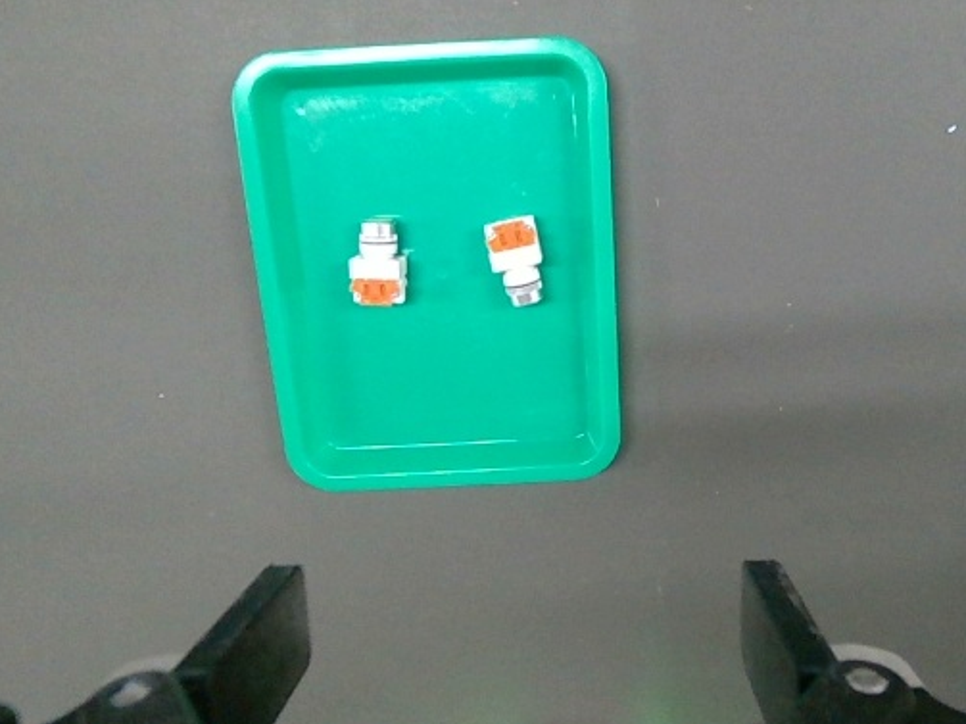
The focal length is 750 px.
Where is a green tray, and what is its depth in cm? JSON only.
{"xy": [433, 379], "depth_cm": 59.8}
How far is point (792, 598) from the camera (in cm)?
13.3
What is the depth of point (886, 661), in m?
0.669
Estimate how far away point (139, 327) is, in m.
0.587
